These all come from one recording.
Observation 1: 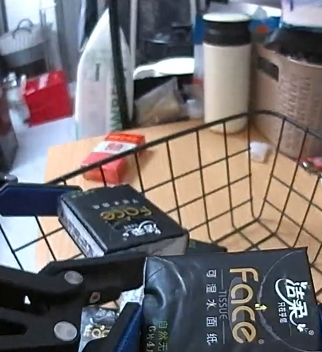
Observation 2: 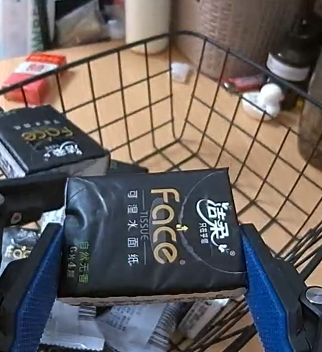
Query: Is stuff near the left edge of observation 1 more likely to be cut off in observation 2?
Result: yes
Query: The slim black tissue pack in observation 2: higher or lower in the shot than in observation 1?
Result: higher
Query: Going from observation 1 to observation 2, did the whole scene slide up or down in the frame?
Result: up
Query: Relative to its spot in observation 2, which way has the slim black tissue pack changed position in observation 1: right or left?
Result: right
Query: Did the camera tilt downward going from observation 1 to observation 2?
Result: yes
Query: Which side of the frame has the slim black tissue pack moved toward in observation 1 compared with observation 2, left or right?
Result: right
